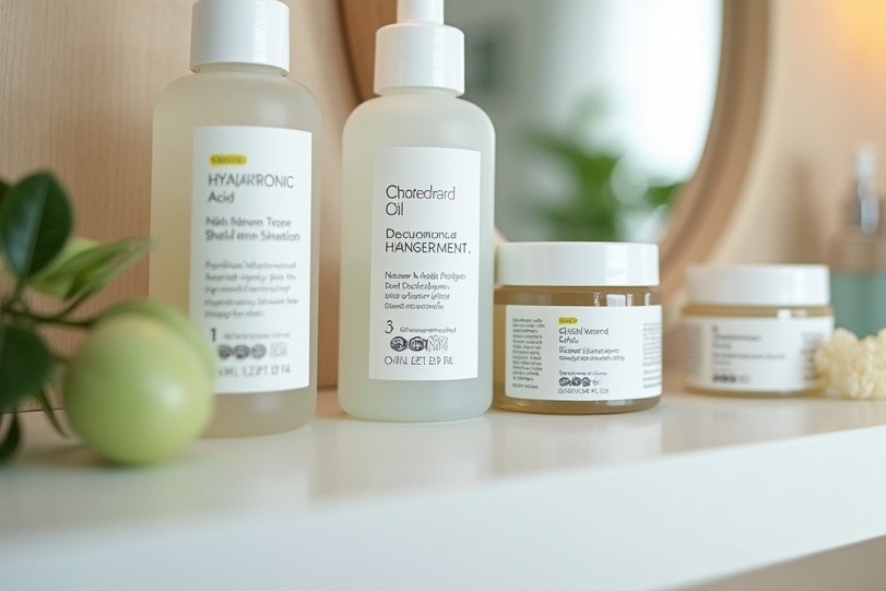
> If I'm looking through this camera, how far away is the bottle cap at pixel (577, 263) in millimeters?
roughly 633 millimeters
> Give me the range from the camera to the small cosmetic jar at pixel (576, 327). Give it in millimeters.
roughly 626 millimeters
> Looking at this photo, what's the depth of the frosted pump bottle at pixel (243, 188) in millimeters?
roughly 569 millimeters
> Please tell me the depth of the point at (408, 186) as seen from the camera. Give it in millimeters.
roughly 607 millimeters
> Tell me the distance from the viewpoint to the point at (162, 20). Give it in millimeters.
roughly 660 millimeters
